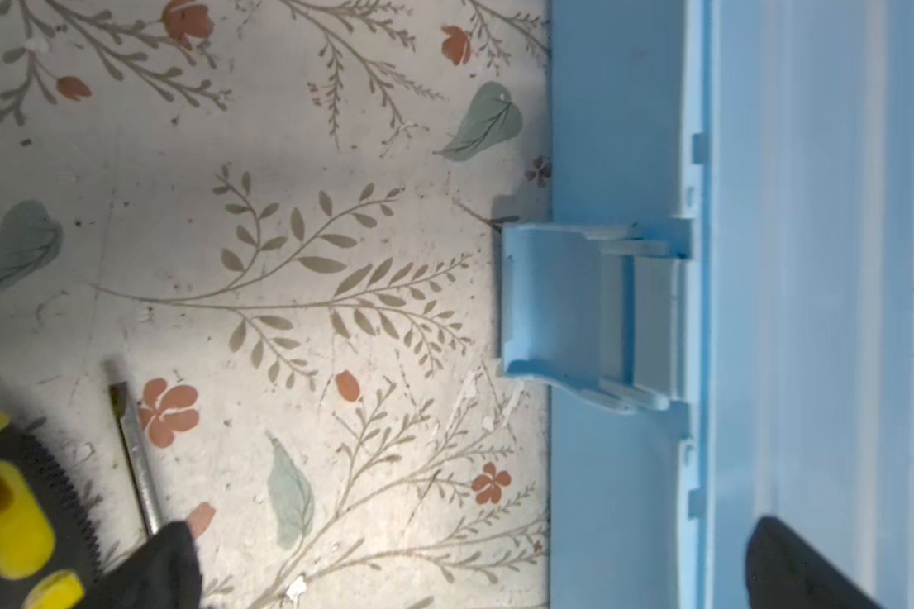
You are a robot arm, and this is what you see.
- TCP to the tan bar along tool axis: Not in frame
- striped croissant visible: No
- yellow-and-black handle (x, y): (2, 527)
